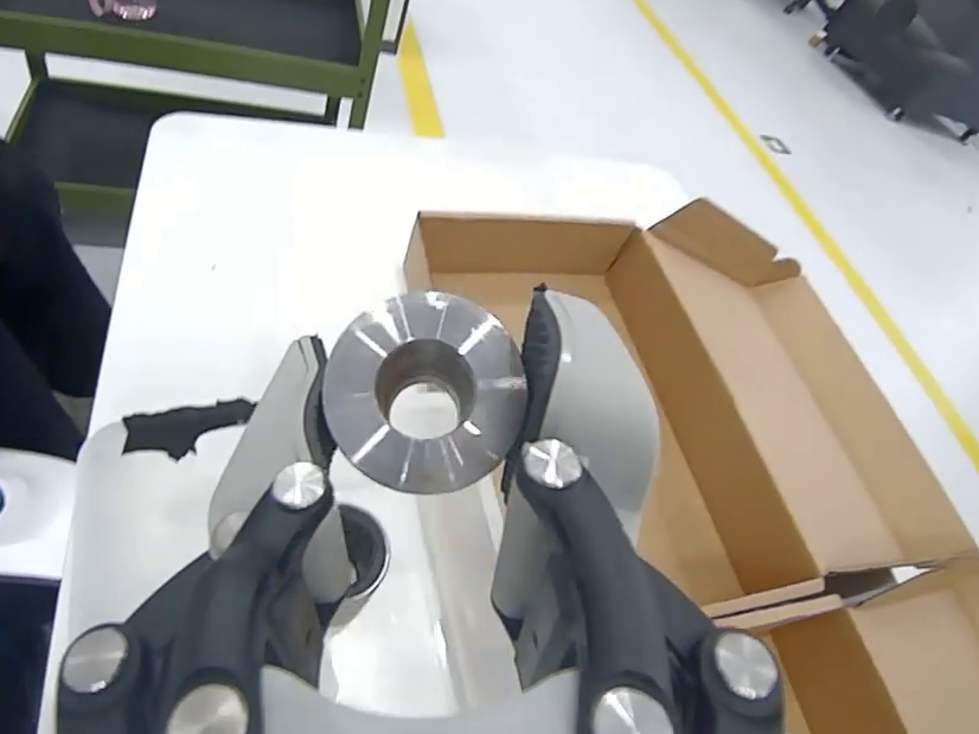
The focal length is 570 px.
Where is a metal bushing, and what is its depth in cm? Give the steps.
Pixel: (446, 343)
Opposite edges: (326, 418), (522, 369)
Span in the image = sqrt((522 - 326)**2 + (418 - 369)**2) = 202 px
True span ~ 4.0 cm
Distance = focal length * true span / span in the image = 570 * 4.0 / 202 = 11.3 cm
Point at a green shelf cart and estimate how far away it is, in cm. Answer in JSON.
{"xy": [230, 17], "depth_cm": 101.8}
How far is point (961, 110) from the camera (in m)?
2.75
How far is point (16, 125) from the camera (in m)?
1.06
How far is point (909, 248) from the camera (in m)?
2.01
